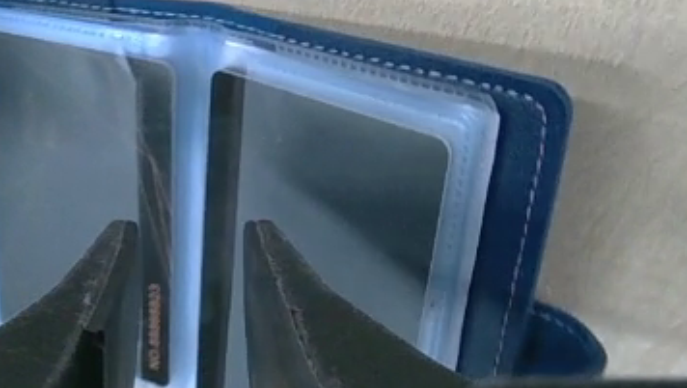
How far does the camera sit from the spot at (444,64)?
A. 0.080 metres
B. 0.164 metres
B. 0.164 metres
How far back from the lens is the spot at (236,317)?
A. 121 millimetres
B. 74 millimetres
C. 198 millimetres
C. 198 millimetres
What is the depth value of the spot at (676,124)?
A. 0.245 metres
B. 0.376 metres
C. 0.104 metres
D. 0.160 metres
D. 0.160 metres
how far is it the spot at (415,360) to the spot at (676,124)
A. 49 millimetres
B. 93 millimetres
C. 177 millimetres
B. 93 millimetres
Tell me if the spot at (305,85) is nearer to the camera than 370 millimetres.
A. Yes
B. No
A. Yes
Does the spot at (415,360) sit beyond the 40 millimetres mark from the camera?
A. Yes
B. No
A. Yes
